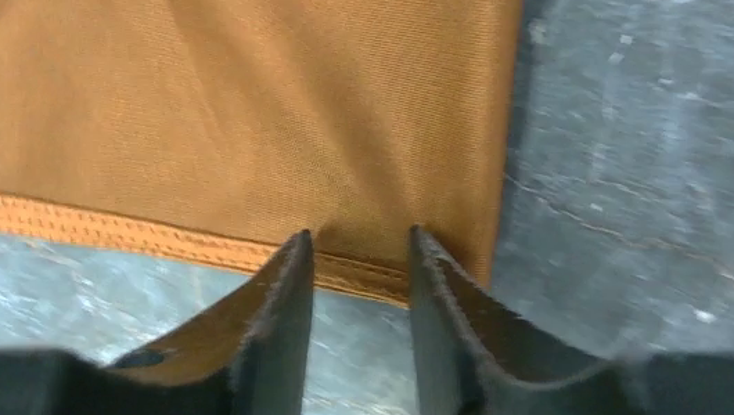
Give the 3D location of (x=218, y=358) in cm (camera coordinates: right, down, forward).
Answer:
(-1.8, 1.9, 7.5)

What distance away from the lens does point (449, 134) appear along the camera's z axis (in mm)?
145

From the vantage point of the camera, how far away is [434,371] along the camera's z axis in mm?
94

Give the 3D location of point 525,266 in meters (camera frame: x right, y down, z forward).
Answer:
(0.040, 0.015, 0.152)

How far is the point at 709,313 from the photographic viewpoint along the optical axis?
0.145 meters

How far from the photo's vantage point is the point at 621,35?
13.9 centimetres

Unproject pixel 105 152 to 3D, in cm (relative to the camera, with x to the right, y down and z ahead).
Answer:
(-7.4, -1.6, 16.9)

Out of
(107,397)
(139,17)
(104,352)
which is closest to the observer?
(107,397)

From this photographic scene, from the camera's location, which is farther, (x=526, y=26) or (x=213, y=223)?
(x=213, y=223)

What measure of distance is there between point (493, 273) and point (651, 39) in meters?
0.068

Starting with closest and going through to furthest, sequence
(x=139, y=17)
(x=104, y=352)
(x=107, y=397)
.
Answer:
(x=107, y=397), (x=139, y=17), (x=104, y=352)

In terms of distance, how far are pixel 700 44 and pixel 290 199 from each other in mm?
106

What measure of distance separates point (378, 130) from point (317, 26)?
3.1 centimetres

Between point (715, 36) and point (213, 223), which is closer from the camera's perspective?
point (715, 36)

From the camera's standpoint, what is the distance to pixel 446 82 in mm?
143

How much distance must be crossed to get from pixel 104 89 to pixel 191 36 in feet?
0.101

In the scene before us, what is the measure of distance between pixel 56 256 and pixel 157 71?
6.6 centimetres

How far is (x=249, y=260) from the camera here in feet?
0.539

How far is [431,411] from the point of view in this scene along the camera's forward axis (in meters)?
0.098

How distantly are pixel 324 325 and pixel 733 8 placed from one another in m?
0.127

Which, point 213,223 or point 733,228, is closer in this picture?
point 733,228

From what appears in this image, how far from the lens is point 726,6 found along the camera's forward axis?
13.4 cm

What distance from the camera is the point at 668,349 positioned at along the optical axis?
5.84 inches
